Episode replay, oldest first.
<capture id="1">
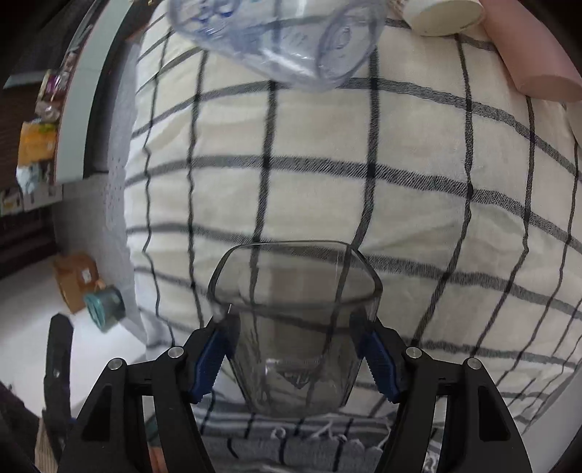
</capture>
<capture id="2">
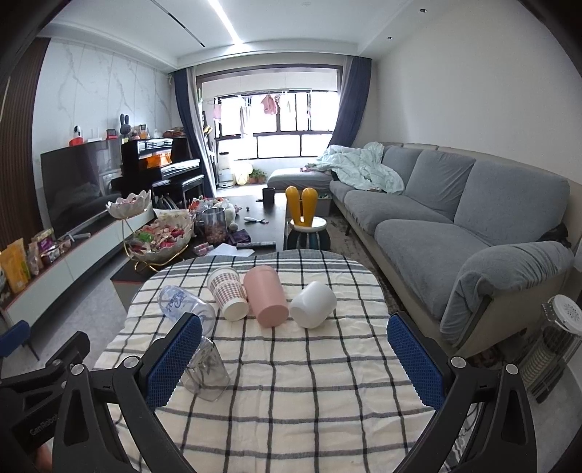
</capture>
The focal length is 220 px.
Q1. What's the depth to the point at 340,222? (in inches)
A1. approx. 91.1 inches

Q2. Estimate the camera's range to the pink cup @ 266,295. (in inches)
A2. approx. 15.2 inches

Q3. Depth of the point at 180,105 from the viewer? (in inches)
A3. approx. 106.2 inches

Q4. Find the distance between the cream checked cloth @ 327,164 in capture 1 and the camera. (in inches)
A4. approx. 5.1 inches

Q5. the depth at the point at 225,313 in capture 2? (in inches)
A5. approx. 15.1 inches

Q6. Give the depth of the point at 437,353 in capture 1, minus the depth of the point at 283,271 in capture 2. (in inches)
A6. -16.7 inches

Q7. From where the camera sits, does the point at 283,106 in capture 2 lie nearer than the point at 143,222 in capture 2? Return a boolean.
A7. false

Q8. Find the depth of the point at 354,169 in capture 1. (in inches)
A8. approx. 4.9 inches

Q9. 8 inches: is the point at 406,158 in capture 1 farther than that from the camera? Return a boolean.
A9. false

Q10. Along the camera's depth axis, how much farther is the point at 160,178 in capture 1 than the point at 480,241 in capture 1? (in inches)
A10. approx. 2.6 inches

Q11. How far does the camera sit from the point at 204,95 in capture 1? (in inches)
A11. approx. 5.4 inches

